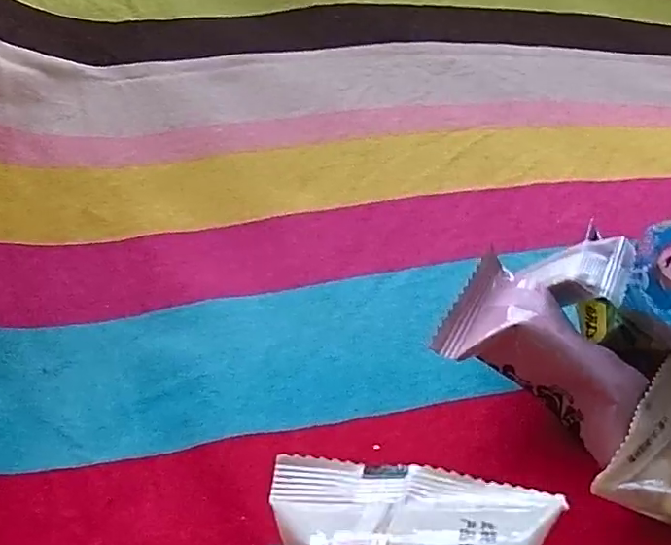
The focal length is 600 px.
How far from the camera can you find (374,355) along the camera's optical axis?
0.21 meters

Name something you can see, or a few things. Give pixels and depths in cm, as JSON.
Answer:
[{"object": "striped tabletop", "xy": [208, 183], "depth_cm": 28.6}]

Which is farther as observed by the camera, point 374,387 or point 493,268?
point 374,387

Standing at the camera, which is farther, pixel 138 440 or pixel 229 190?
pixel 229 190

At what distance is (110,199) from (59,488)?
0.465 ft

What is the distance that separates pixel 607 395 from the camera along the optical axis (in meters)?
0.16

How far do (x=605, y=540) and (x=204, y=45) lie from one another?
0.33 m

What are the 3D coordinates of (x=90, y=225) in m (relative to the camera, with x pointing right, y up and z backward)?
(-0.117, 0.027, -0.271)

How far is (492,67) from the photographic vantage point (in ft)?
1.08

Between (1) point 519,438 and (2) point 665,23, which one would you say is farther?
(2) point 665,23

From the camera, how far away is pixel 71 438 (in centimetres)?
20.8

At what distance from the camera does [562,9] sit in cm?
36.9

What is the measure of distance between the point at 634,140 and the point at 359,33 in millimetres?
171

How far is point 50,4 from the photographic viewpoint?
0.34 m

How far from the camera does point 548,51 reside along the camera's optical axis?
33.9 cm

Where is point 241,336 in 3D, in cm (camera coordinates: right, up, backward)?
(-3.6, -2.4, -22.7)

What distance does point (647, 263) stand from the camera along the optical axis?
15.4 centimetres

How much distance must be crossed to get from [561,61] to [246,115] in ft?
0.61
